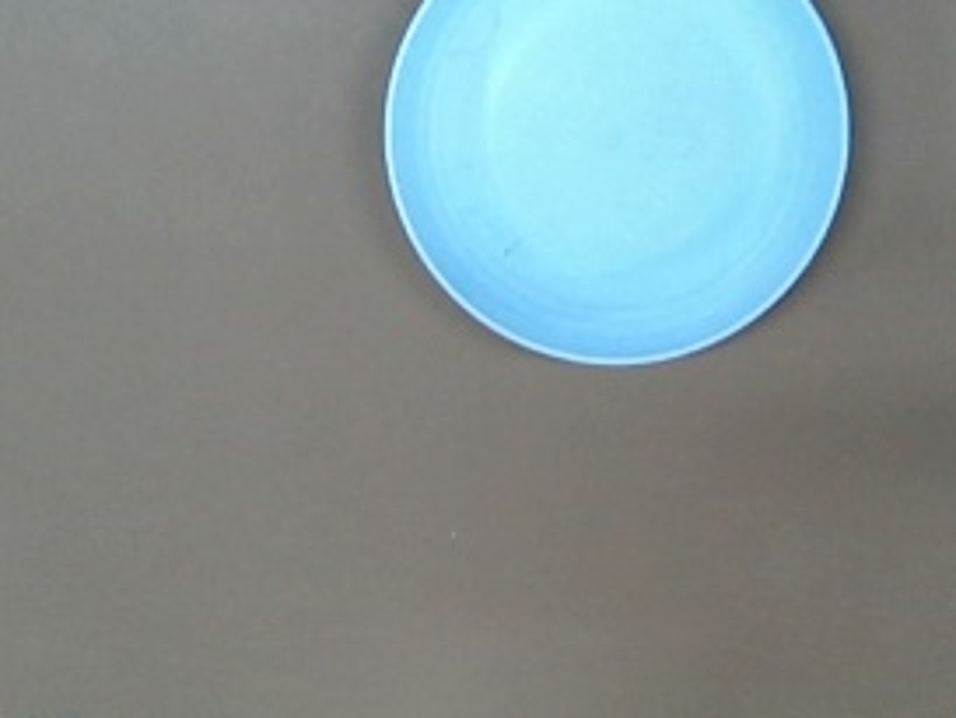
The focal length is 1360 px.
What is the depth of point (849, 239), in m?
0.61
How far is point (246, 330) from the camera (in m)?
0.63
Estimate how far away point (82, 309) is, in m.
0.64
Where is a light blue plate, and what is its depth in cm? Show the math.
Pixel: (618, 96)
Opposite edges: (386, 131), (849, 131)
Apparent size = 849 − 386 = 463 px
Actual size ≈ 19.9 cm
Distance from the camera = focal length × actual size / apparent size = 1360 × 19.9 / 463 = 58.5 cm
